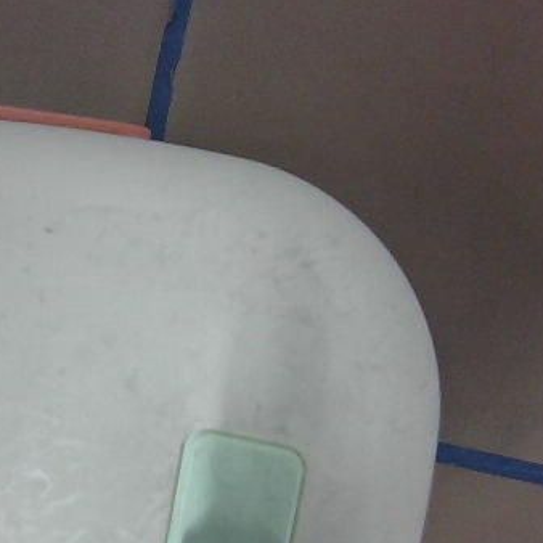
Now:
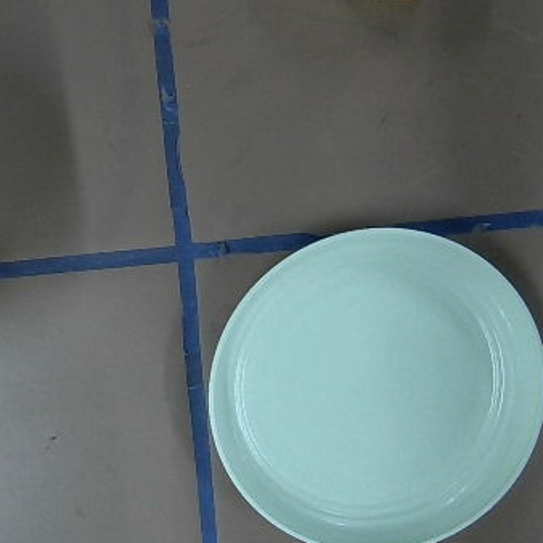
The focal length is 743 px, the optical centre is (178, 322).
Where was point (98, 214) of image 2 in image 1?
[513, 409]
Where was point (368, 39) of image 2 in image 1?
out of view
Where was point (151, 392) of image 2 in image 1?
out of view
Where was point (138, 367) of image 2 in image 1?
out of view
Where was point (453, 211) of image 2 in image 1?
out of view
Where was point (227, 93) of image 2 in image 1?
out of view
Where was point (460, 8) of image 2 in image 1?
out of view
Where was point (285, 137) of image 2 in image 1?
out of view
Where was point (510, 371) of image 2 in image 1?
out of view
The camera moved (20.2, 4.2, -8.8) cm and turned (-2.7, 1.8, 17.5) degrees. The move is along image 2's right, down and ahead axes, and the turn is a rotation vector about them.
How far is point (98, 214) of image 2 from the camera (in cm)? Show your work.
Match in image 1: (513, 409)
Lens distortion: small
Corrected for the turn = (513, 409) rotated by (2.7, -1.8, -17.5) degrees = (490, 274)
Parallax in x = 490 − 98 = 392 px
Pixels from centre = 490 − 178 = 312 px
Depth = (focal length × move right − pixels from centre × move ahead) ÷ parallax = (743 × 20.2 − 312 × (-8.8)) ÷ 392 = (15008.6 − (-2745.6)) ÷ 392 = 17754.2 ÷ 392 = 45.3 cm
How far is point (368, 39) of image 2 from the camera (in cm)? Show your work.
Match in image 1: out of view, so can't triangulate
Estimated depth ≈ 43.2 cm
